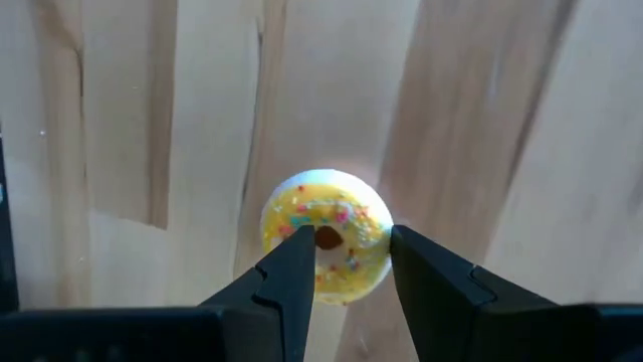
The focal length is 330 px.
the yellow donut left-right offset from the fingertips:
0.9 cm left
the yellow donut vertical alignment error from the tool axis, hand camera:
0.9 cm up
